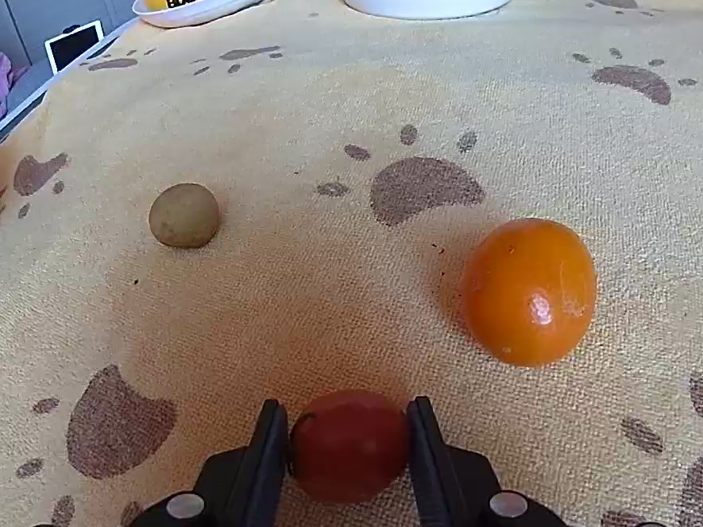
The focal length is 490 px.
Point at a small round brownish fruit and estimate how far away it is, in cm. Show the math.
Location: (184, 215)
Edge pixels: (185, 183), (185, 249)
Size in pixels = 249 - 183 = 66 px
Physical size ≈ 2.5 cm
Distance = focal length × physical size / size in pixels = 490 × 2.5 / 66 = 18.6 cm
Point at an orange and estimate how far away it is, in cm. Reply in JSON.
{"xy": [528, 290], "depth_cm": 11.5}
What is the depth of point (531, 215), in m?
0.17
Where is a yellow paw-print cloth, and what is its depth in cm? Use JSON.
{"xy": [509, 122], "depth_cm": 20.7}
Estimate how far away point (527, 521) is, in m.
0.07
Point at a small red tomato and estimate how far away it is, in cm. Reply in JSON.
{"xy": [348, 445], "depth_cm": 10.6}
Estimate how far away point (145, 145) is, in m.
0.25
